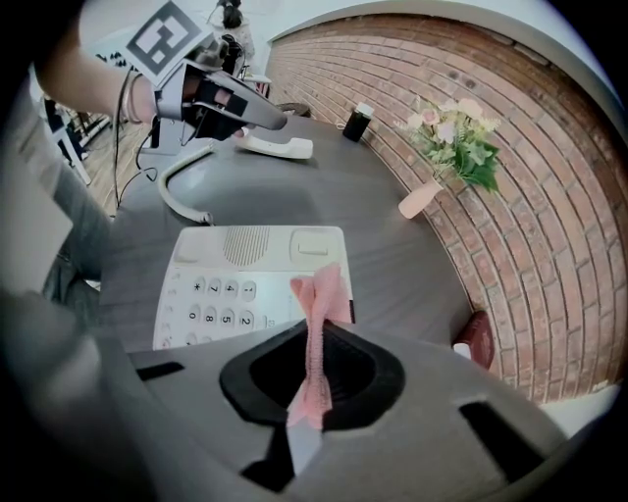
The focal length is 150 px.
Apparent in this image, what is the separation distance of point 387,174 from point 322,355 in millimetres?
597

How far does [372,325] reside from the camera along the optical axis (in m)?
0.21

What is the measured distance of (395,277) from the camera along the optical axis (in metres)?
0.27

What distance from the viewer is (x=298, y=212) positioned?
0.26 meters

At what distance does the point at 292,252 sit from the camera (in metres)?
0.15

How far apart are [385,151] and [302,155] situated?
0.44 meters

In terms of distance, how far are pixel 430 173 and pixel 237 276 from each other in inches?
24.06

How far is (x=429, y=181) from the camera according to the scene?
307mm

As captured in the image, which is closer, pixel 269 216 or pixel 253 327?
pixel 253 327

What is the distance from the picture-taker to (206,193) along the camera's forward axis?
21.2cm

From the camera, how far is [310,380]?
8.3 cm

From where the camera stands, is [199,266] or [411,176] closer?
[199,266]

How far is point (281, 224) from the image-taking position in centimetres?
23.5

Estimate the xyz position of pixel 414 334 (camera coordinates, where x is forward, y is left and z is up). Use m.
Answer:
(0.219, -0.182, -0.163)

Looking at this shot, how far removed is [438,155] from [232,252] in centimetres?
40.5

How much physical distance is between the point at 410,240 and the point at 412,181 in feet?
0.94

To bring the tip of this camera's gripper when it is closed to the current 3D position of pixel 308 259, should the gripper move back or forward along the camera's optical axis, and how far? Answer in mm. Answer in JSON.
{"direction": "forward", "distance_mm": 46}

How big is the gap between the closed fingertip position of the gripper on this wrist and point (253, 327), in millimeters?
52

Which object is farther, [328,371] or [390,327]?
[390,327]

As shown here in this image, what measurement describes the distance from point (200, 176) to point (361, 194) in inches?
14.18

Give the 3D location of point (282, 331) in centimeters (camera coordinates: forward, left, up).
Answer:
(8.2, 2.1, -5.2)

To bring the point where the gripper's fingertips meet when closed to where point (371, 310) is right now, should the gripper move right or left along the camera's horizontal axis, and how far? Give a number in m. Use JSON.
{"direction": "right", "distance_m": 0.095}

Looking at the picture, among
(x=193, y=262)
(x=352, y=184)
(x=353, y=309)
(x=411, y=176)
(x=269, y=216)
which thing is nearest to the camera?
(x=193, y=262)

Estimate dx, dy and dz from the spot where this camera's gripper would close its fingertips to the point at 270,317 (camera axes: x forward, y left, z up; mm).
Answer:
(15, 34, -10)

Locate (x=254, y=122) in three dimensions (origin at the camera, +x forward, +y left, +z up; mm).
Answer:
(128, 68, 139)

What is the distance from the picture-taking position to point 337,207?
11.77 inches

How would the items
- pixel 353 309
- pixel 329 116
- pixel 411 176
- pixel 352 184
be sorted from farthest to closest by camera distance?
pixel 329 116
pixel 411 176
pixel 352 184
pixel 353 309
